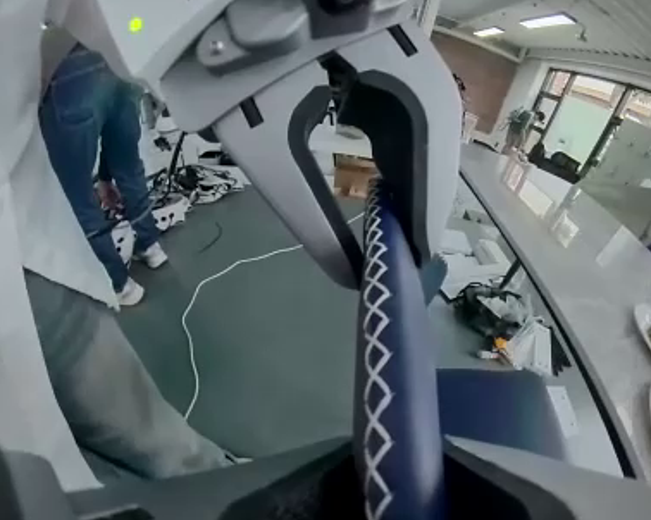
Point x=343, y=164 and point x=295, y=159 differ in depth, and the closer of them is point x=295, y=159.
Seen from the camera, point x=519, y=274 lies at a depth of 1129mm.
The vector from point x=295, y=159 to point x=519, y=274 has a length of 1448mm.
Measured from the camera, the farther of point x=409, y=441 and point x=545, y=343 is point x=545, y=343.
